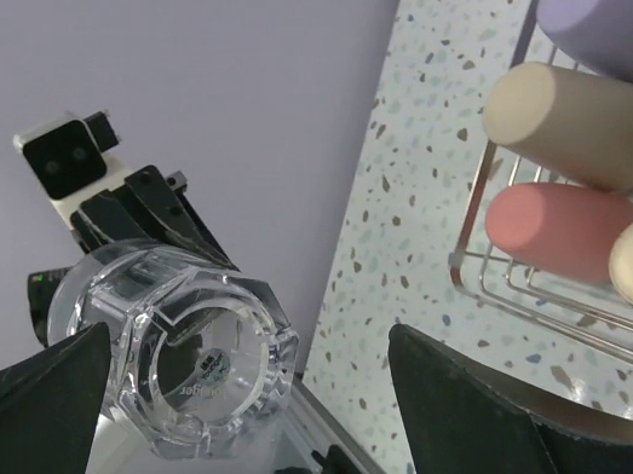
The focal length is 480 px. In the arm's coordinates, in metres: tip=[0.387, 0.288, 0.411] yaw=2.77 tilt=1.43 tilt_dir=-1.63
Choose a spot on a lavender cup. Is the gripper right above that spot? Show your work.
Lavender cup: pixel (585, 9)
Going straight down, the gripper lands: right of the image
Gap right in the image ≈ 0.010 m, ignoring height (the point only appears left of the landing spot because of the viewpoint)
Gap up in the image ≈ 0.252 m
Image right, in the arm's axes = (cos(yaw), sin(yaw)) = (cos(2.77), sin(2.77)) = (-0.932, 0.363)
Image up, in the arm's axes = (-sin(yaw), cos(yaw)) = (-0.363, -0.932)
Move = gap right × image right + gap up × image up = 0.010 × (-0.932, 0.363) + 0.252 × (-0.363, -0.932) = (-0.101, -0.231) m
New position = tip + move = (0.387, 0.288) + (-0.101, -0.231) = (0.286, 0.057) m
Distance to move = √((-0.101)² + (-0.231)²) = 0.252 m
Lined up (within 0.02 m)? 0.252 ≥ 0.02, so no
